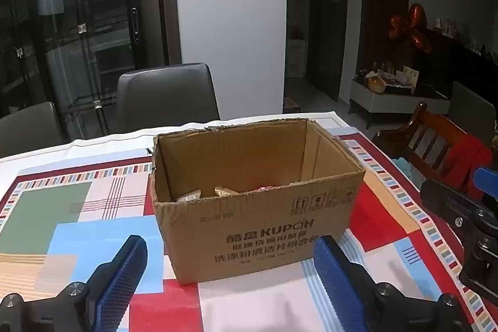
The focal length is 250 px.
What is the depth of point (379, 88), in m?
1.914
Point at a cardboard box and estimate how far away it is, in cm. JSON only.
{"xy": [213, 237], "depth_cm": 25.7}
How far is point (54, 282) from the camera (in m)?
0.295
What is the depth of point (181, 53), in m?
1.238
